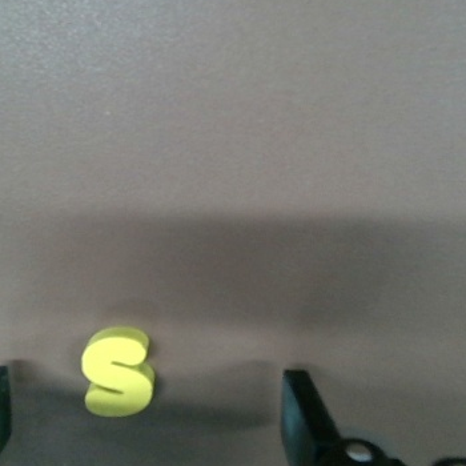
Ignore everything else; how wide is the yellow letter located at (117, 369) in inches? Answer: Approximately 0.8 inches.
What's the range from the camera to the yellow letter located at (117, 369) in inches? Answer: Approximately 5.8 inches.
